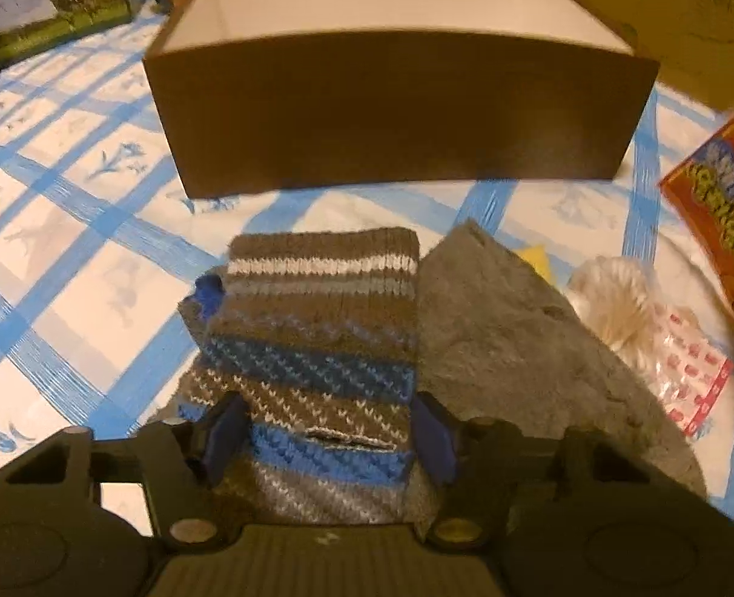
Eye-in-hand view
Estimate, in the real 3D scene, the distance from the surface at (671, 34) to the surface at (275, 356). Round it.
About 59 cm
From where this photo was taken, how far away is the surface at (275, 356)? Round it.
About 16 cm
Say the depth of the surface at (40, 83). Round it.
About 46 cm
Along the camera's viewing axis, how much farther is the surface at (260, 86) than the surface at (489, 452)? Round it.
About 15 cm
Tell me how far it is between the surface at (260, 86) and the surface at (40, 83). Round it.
About 48 cm
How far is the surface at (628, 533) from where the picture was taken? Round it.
About 5 cm
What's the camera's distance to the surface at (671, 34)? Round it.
About 39 cm
